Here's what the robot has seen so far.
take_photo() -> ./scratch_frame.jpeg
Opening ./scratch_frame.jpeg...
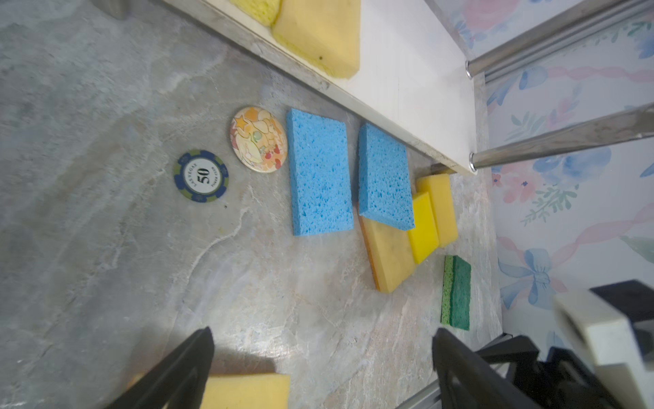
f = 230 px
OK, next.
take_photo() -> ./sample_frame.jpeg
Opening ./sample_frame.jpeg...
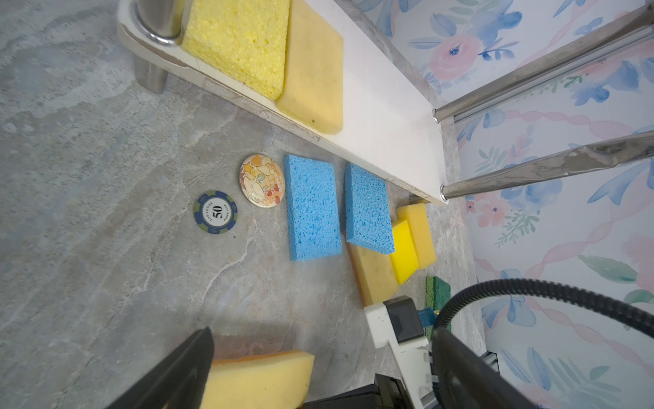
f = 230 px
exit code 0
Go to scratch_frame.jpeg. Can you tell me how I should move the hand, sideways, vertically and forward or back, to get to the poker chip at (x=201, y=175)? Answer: Roughly 3.7 inches to the left, 1.1 inches up and 4.5 inches forward.
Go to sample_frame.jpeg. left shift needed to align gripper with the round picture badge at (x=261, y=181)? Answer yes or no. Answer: yes
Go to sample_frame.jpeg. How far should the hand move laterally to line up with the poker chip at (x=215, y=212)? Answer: Best guess: 4.0 inches to the left.
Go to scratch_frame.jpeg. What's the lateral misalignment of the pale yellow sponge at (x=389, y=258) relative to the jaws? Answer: Roughly 3.5 inches to the right for the pale yellow sponge at (x=389, y=258).
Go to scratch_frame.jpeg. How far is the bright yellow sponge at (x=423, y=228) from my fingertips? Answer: The bright yellow sponge at (x=423, y=228) is 11.5 inches away.
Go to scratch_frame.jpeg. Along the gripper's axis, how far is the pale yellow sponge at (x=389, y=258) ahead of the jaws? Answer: The pale yellow sponge at (x=389, y=258) is 6.8 inches ahead.
